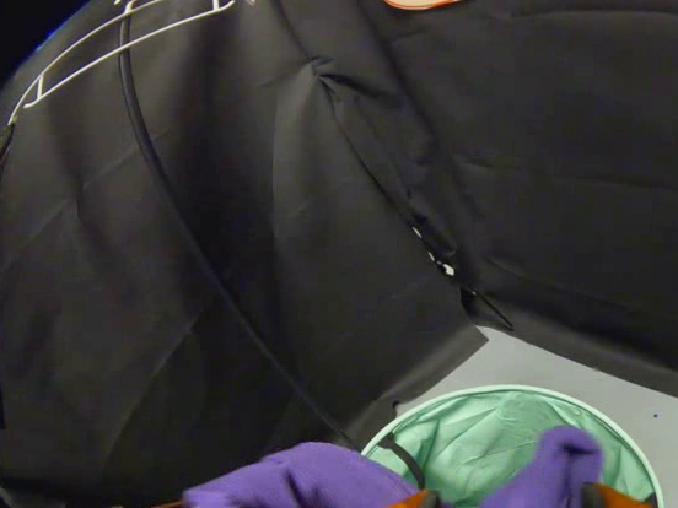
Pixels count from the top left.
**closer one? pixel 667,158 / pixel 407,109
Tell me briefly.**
Pixel 667,158, it seems.

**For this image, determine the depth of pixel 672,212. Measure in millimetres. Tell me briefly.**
Around 475 millimetres.

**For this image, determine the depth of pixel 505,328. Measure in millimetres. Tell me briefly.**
The camera is 942 millimetres from pixel 505,328.

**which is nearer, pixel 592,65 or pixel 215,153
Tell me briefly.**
Closer: pixel 592,65

